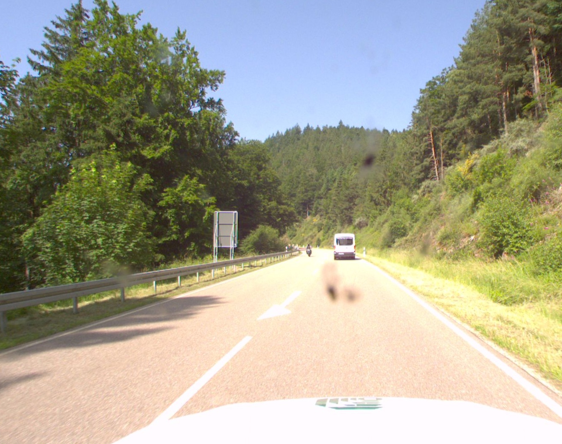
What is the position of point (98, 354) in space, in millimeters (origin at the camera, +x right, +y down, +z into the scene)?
(-2535, 1879, 6293)

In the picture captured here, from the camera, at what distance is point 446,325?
280 inches

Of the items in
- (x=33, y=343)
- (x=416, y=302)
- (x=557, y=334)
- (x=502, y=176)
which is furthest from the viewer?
(x=502, y=176)

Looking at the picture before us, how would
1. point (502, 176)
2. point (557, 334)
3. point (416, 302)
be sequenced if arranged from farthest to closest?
point (502, 176), point (416, 302), point (557, 334)

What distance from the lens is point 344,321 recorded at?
788 centimetres

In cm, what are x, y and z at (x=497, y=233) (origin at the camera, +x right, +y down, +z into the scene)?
(923, 47, 1626)

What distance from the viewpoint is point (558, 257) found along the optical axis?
1132 centimetres

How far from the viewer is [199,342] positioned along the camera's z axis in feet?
22.2

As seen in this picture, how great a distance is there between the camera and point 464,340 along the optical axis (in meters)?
6.09

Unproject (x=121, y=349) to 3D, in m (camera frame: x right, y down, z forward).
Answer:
(-2.34, 1.92, 6.60)

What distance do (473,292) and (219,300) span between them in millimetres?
7654

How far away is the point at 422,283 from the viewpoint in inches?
550

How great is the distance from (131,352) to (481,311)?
22.0 feet

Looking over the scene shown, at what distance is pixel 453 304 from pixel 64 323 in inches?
332

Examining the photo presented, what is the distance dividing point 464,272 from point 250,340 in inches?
457

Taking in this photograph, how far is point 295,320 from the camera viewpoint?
8304mm

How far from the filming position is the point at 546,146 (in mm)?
21051

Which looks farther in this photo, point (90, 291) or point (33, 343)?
point (90, 291)

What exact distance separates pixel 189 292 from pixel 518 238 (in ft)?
40.7

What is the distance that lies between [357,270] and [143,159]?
27059 mm

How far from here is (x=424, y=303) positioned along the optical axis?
9801 mm

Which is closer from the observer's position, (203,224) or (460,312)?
(460,312)
